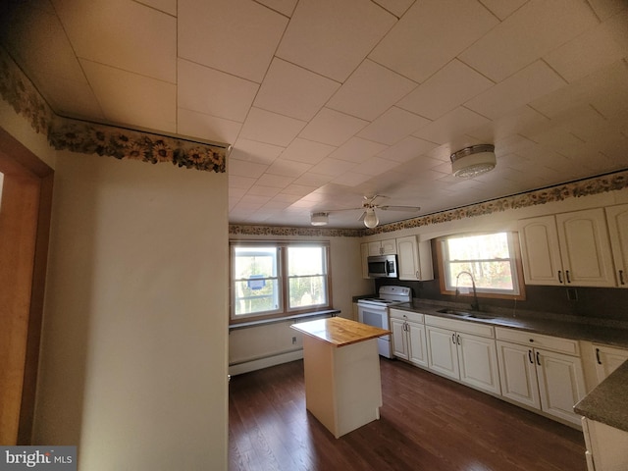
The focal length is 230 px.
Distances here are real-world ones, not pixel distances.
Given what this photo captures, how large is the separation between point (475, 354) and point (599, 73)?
296 centimetres

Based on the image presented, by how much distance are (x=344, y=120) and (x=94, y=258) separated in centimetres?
136

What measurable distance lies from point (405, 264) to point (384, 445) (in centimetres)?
268

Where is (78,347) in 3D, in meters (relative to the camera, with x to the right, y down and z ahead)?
(-1.03, 0.49, 1.01)

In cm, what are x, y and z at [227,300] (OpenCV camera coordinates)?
(-48, 36, 129)

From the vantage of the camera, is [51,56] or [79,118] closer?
[51,56]

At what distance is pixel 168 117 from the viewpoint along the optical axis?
1120mm

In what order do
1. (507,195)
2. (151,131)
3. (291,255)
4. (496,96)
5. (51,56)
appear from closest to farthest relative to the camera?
1. (51,56)
2. (496,96)
3. (151,131)
4. (507,195)
5. (291,255)

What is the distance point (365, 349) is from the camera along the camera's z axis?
2.45 meters

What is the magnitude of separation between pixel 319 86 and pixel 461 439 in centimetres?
298

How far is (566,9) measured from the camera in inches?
26.7

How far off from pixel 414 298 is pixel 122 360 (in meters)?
4.20

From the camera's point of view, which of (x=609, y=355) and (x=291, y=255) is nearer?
(x=609, y=355)

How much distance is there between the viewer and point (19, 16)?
2.07 feet

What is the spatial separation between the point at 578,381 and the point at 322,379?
7.66 ft

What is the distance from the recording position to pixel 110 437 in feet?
3.39

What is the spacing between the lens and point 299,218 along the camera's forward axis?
3777 mm

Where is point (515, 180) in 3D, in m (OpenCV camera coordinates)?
(1.98, -0.54, 2.29)

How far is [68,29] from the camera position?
26.9 inches

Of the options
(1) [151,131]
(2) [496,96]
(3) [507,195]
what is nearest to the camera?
(2) [496,96]

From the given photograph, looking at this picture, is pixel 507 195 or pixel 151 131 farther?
pixel 507 195

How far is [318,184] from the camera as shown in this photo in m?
2.17

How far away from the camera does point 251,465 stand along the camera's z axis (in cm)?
193
